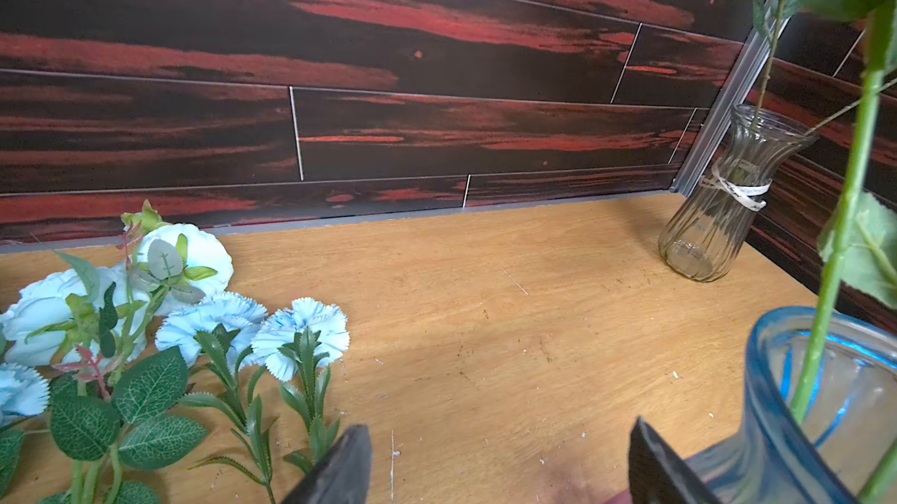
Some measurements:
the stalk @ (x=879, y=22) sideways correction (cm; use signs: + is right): 13.3
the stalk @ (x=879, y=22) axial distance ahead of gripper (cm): 7.9
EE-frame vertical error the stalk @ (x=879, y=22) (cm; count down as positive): -9.3
